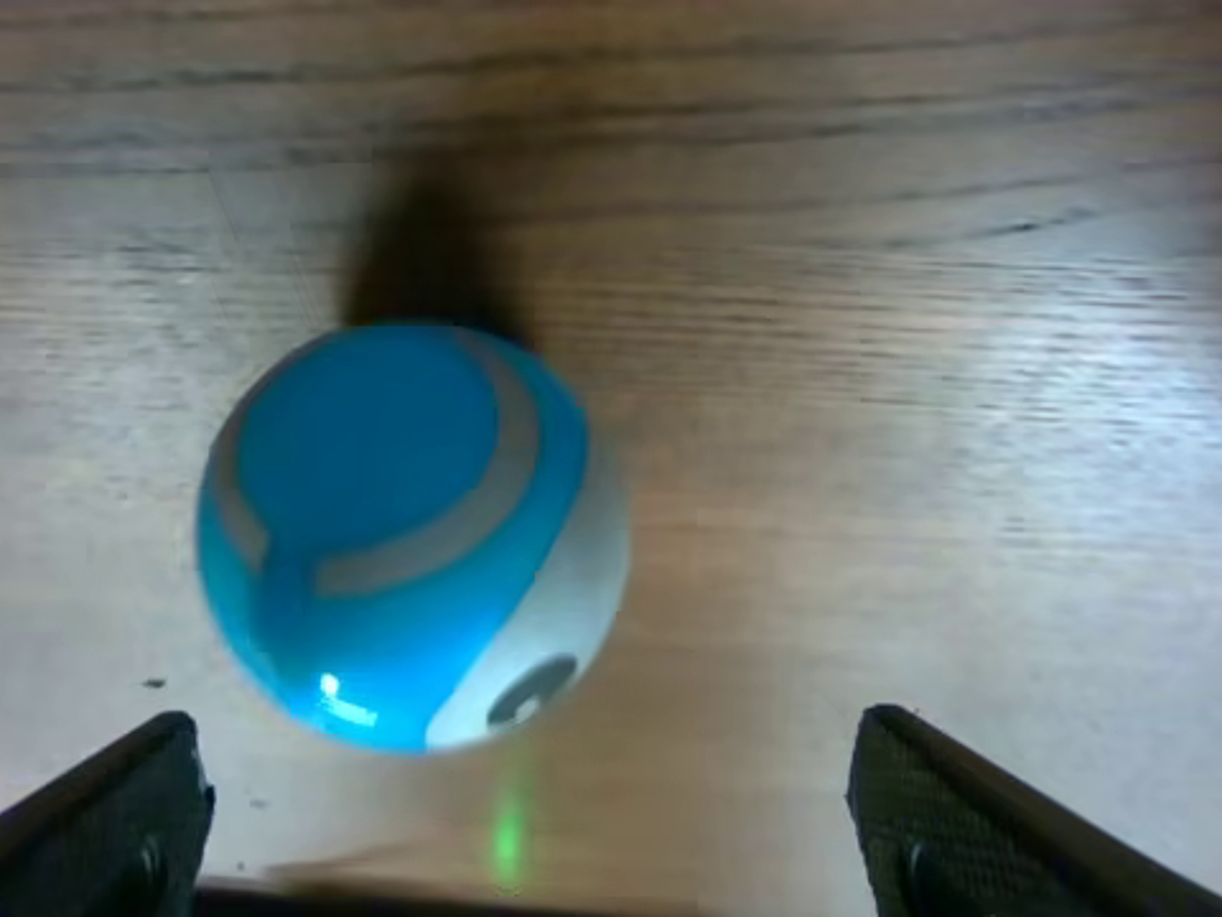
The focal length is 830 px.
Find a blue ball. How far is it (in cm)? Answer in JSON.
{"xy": [413, 526], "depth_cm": 9.3}
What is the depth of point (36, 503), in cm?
17.1
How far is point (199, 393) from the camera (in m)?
0.145
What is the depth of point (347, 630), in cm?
9.2
